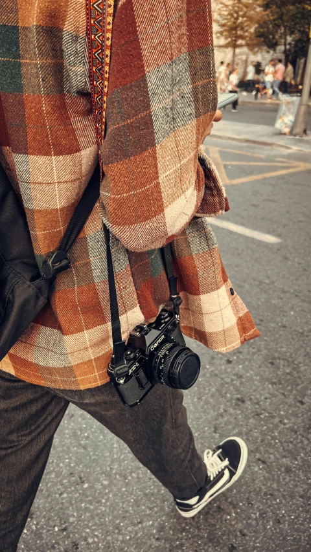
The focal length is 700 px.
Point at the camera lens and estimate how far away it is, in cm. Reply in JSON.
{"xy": [175, 365], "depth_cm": 95.4}
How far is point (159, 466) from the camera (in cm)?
115.1
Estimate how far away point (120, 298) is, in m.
0.92
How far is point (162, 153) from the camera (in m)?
0.81
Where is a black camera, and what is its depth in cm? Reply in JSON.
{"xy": [155, 360], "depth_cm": 96.0}
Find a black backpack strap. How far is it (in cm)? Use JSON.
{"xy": [73, 228], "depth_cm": 86.2}
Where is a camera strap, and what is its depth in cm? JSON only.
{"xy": [115, 317], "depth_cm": 90.6}
